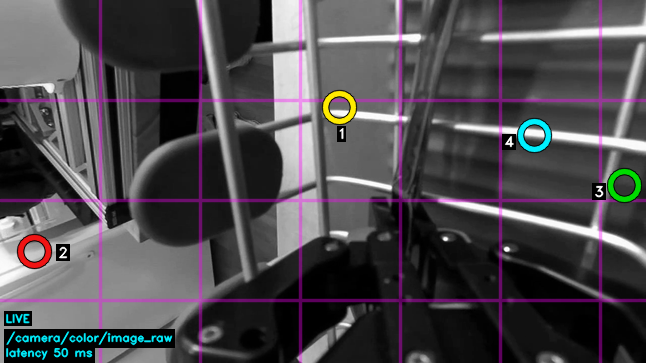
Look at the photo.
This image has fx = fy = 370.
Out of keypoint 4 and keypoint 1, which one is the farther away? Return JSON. {"answer": "keypoint 1"}
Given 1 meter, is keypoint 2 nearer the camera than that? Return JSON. {"answer": false}
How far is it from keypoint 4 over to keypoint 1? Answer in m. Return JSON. {"answer_m": 0.100}
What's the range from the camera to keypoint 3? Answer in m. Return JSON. {"answer_m": 0.132}
